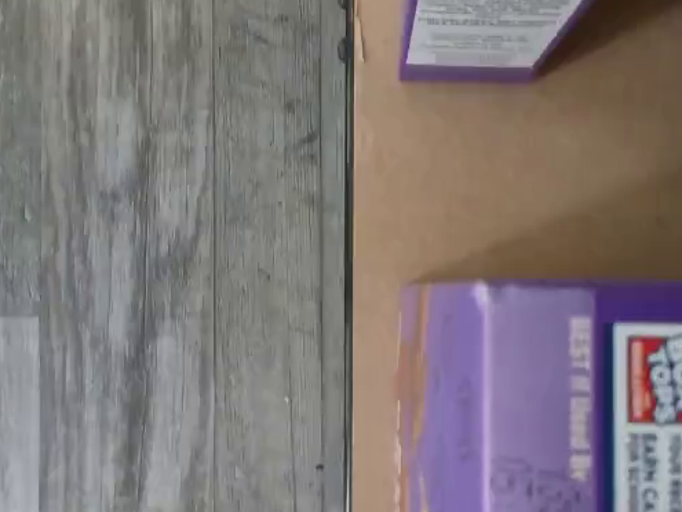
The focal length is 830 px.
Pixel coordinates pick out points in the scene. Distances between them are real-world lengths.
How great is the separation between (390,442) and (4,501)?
0.18m

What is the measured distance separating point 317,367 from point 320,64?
0.13 m

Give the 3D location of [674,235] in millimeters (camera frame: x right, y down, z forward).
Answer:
(118, -7, 292)

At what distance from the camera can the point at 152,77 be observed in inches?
14.51

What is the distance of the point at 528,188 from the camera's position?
0.965 feet

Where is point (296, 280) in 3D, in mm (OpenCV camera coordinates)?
(-19, 11, 365)

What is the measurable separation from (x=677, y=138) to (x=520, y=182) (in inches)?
2.24

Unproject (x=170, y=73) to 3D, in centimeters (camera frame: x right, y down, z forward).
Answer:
(-7.5, -8.0, 36.9)

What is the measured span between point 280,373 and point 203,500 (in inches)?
2.53

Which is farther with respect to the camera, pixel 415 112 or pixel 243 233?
pixel 243 233

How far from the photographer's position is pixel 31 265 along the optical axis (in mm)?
367

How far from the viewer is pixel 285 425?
0.36 meters

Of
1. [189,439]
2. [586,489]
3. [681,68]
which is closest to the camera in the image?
[586,489]

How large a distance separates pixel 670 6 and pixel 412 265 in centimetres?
12.8

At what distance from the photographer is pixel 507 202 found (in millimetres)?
294

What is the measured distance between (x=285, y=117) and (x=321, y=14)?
48mm

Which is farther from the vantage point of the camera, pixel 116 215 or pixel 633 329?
pixel 116 215

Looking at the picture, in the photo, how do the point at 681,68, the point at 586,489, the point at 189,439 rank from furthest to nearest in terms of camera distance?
the point at 189,439 > the point at 681,68 > the point at 586,489

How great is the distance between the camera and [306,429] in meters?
0.36

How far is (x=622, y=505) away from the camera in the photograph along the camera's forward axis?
0.09 metres

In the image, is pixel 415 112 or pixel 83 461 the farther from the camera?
pixel 83 461

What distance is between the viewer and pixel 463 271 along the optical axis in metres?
0.29

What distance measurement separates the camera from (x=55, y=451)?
36.5 cm
